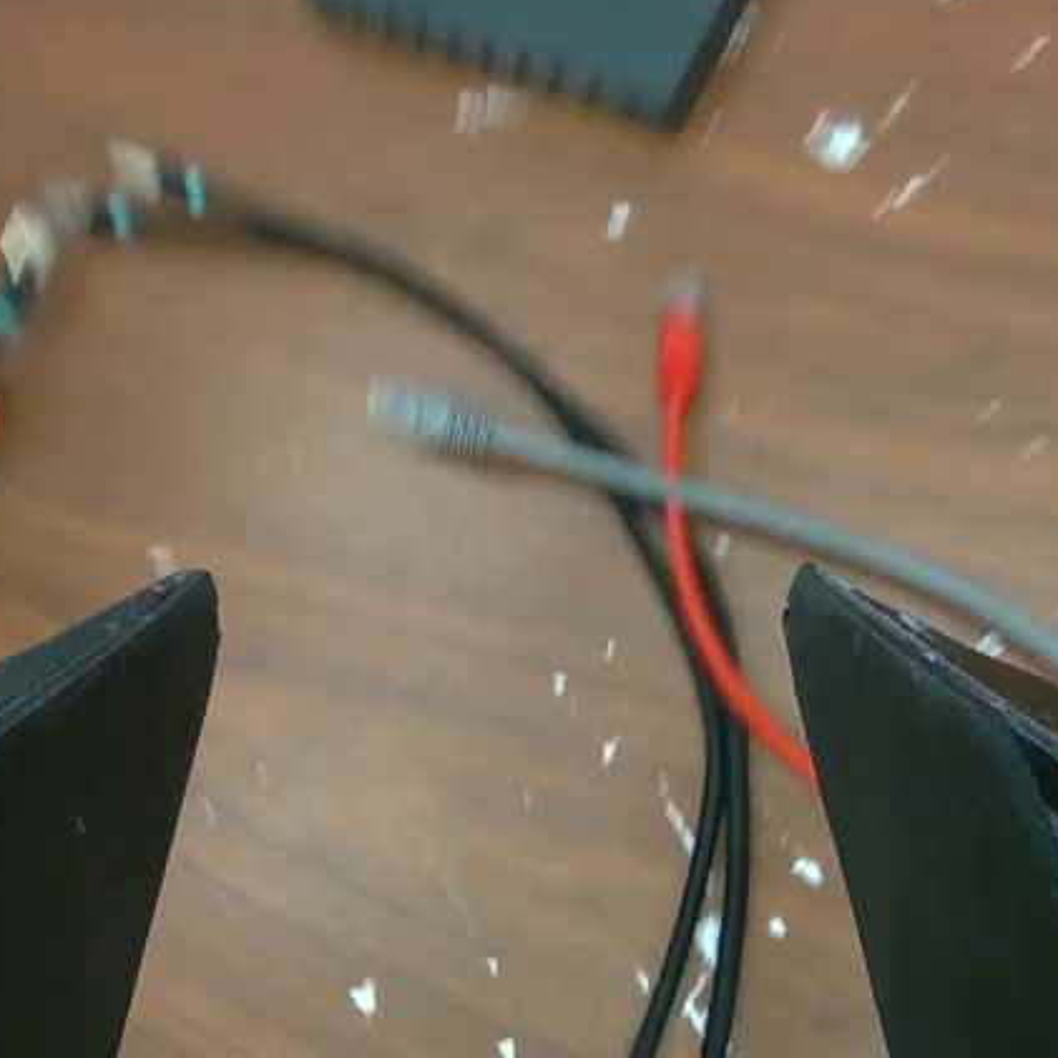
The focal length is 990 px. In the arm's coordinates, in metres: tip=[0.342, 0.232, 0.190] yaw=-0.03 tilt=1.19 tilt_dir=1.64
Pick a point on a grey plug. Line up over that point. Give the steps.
Grey plug: pixel (415, 410)
Going straight down, the gripper lands at: (641, 686)
Error right in the image: about -0.073 m
Error up in the image: about 0.095 m
Image right, in the arm's axes = (cos(yaw), sin(yaw)) = (cos(-0.03), sin(-0.03)) = (1.000, -0.030)
Image up, in the arm's axes = (-sin(yaw), cos(yaw)) = (0.030, 1.000)
Move = error right * image right + error up * image up = -0.073 * (1.000, -0.030) + 0.095 * (0.030, 1.000) = (-0.070, 0.097) m
Goal = tip + move = (0.342, 0.232) + (-0.070, 0.097) = (0.272, 0.329) m
Length of the move = sqrt((-0.070)^2 + 0.097^2) = 0.120 m
Lined up before the move (within 0.02 m)? 0.120 >= 0.02, so no
